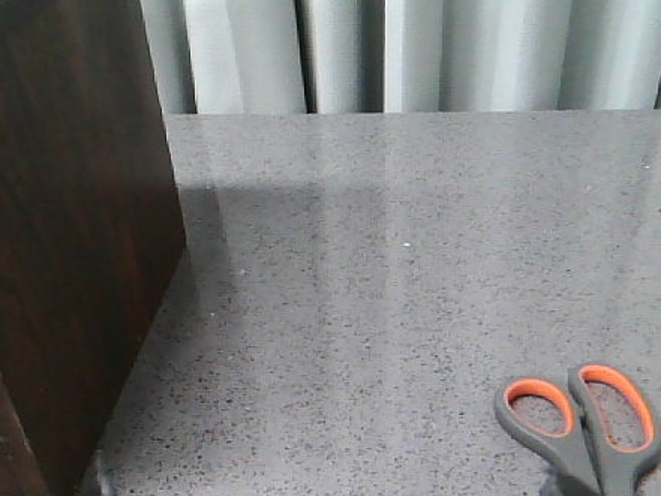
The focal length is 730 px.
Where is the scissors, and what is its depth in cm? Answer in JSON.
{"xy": [580, 450], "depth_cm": 34.9}
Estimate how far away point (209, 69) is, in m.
0.699
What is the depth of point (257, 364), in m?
0.424
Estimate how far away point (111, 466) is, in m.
0.366
